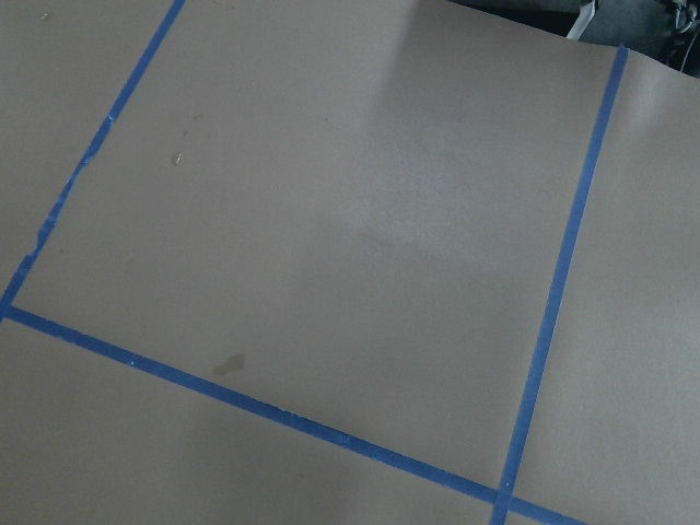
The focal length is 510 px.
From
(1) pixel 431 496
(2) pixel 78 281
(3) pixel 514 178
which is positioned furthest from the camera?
(3) pixel 514 178

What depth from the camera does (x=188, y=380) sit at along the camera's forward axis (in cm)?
37.8

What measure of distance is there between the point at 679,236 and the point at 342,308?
11.24 inches

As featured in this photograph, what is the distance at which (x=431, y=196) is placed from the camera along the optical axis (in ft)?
1.389

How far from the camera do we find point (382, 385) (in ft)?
1.246

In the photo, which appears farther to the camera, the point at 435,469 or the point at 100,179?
the point at 100,179

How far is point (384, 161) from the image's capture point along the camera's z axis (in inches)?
16.99

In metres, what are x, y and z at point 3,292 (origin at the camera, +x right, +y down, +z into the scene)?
(-0.271, 0.025, 0.393)

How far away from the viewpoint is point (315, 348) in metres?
0.387

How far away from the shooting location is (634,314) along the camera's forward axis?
39.9 centimetres

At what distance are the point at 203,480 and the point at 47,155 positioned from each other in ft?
0.971

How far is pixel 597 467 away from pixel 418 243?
0.211m

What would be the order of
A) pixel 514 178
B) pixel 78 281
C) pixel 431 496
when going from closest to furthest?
pixel 431 496, pixel 78 281, pixel 514 178

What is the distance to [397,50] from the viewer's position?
0.462 meters

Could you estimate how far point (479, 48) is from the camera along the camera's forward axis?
0.464 metres

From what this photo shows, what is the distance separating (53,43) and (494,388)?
0.486 metres

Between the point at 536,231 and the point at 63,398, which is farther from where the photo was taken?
the point at 536,231

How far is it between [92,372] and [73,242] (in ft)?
0.349

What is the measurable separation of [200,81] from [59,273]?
0.202 metres

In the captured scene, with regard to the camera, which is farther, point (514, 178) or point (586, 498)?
point (514, 178)

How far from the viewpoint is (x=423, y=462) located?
366 millimetres

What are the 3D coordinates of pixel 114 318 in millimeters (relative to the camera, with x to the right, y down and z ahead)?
(-182, 45, 389)

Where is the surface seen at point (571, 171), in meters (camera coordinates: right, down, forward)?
(0.188, -0.077, 0.432)
